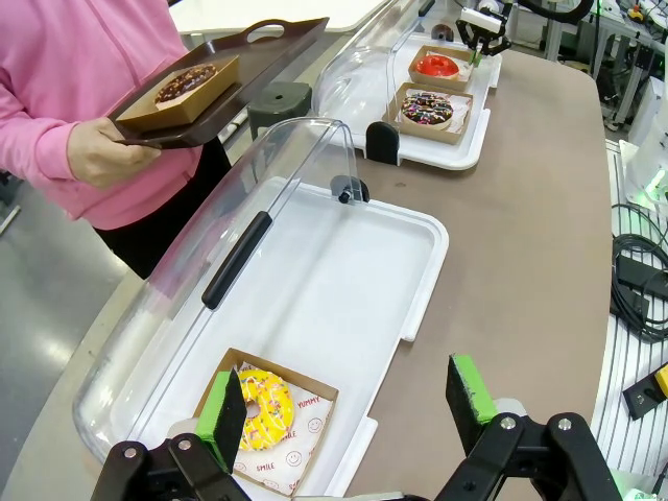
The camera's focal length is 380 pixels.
Let me know the depth of the yellow donut at pixel (266, 408). Round it.
38 cm
Which lies at a shorter distance from the camera: the point at (291, 154) or the point at (173, 336)?
the point at (173, 336)
Guess how far the point at (531, 225) is from the lens. Round it.
51 cm
In the actual world, the yellow donut at pixel (266, 408) is how far from the point at (481, 140)? Round it.
52 cm
Estimate depth: the point at (444, 234). Round it.
49 cm
Give me the range from the camera to the point at (342, 158). Round it.
46 cm
I need to know: is the point at (481, 140) nearer the camera than the point at (58, 210) is?
yes
Work out how far the point at (58, 210) is from the point at (531, 225). Round it.
273 cm
